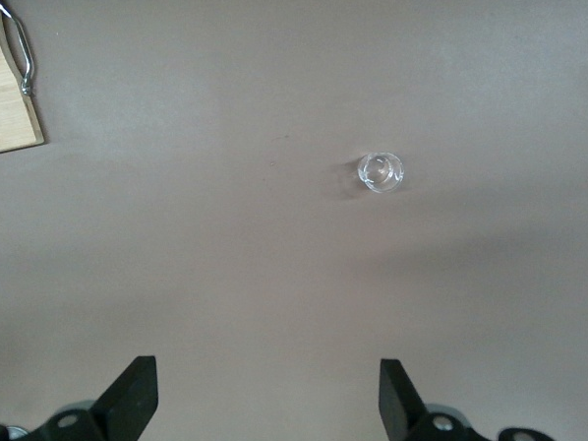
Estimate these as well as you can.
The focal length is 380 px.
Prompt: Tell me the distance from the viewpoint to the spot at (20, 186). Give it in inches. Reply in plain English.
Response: 20.6 inches from the camera.

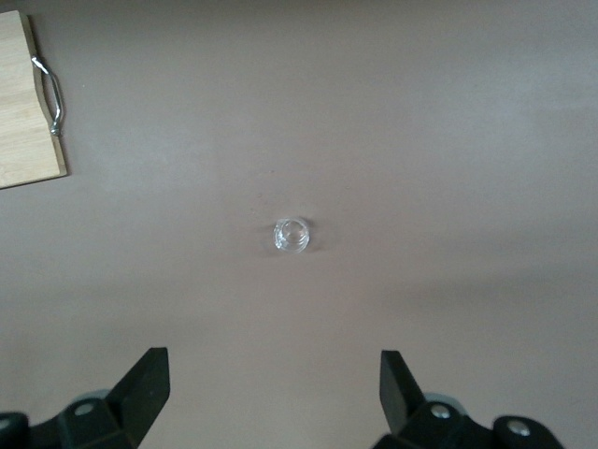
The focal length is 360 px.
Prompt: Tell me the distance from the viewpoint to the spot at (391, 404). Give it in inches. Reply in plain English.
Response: 5.3 inches from the camera.

